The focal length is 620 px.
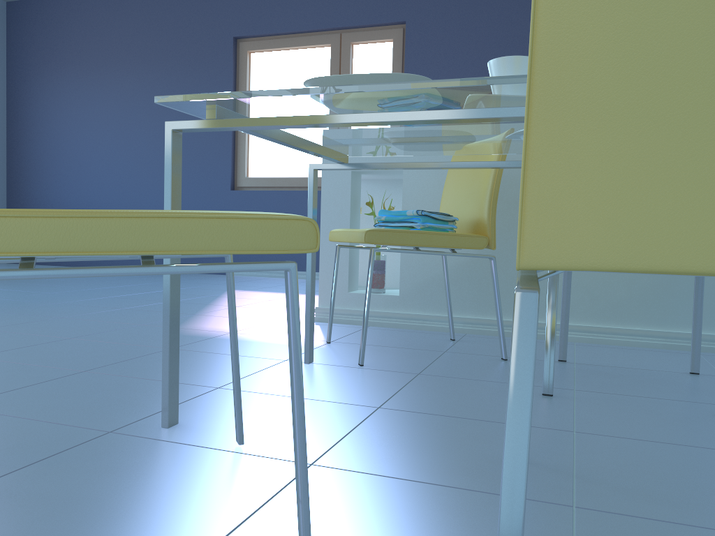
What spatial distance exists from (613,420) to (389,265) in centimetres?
164

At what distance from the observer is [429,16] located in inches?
180

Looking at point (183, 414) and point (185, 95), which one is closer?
point (185, 95)

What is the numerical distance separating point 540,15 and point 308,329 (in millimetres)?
1251

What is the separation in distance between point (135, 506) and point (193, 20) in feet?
16.9

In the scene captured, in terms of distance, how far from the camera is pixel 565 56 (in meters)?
0.57

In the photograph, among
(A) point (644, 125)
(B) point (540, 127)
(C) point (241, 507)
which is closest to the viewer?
(A) point (644, 125)

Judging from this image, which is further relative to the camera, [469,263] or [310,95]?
[469,263]

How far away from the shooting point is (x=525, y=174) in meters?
0.60

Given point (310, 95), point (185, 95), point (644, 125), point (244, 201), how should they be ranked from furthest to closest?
point (244, 201), point (185, 95), point (310, 95), point (644, 125)

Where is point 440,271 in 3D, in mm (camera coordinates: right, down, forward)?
(319, 12, 2389)

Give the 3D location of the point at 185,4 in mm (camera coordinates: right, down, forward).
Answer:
(-1461, -2238, 5258)

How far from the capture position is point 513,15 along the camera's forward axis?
4.37 meters

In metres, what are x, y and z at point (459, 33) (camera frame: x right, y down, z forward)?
(0.74, -1.70, 4.50)

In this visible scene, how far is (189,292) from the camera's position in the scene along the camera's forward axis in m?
3.68

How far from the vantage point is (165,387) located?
1122 mm

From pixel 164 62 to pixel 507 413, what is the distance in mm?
5440

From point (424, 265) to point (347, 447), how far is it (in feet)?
4.66

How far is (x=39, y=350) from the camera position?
5.96 feet

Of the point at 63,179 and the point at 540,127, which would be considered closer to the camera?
the point at 540,127

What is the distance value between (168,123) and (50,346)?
3.59 feet

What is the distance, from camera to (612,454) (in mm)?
1053

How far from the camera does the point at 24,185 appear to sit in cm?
592
